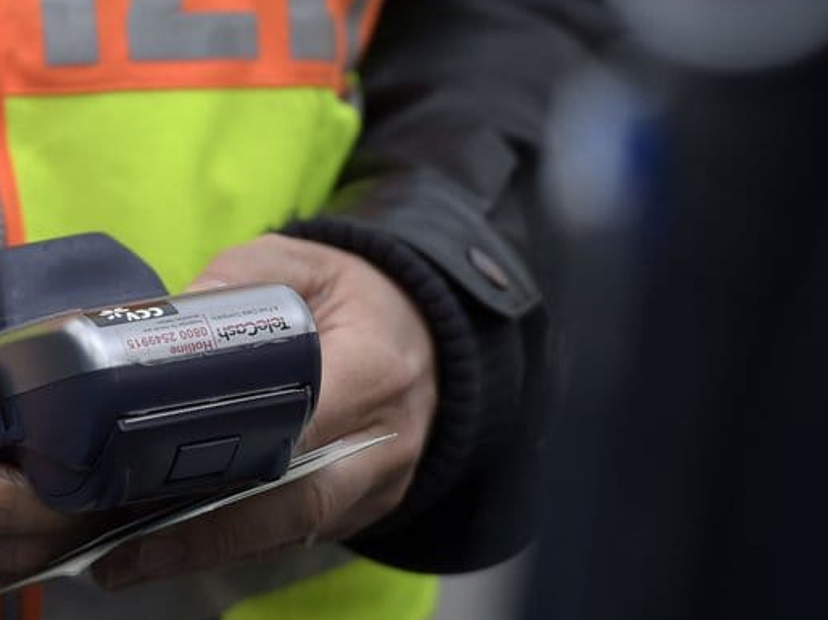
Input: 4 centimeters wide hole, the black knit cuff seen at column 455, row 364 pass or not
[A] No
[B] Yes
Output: [A] No
